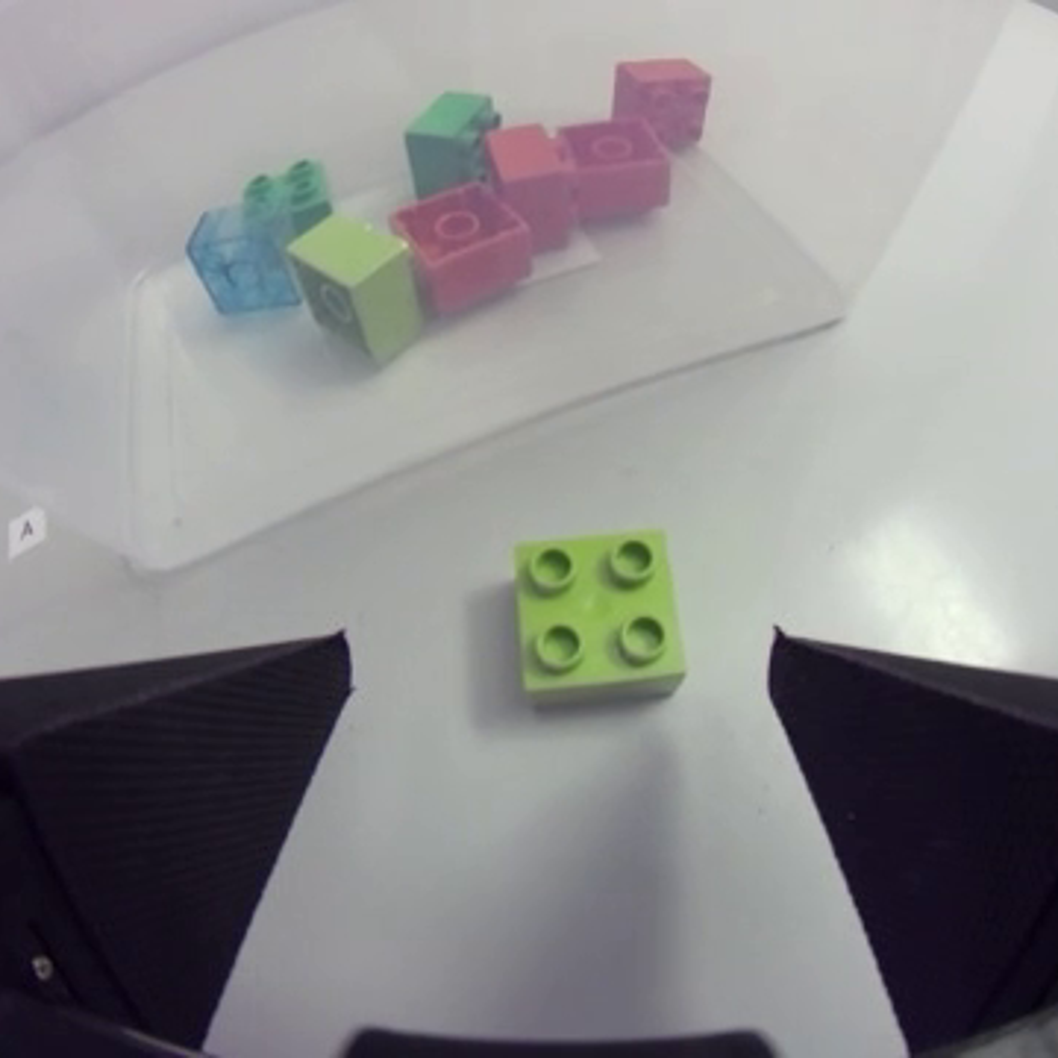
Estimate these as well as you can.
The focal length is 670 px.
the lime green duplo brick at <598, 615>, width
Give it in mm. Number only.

32

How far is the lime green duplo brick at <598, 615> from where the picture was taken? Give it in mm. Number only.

129

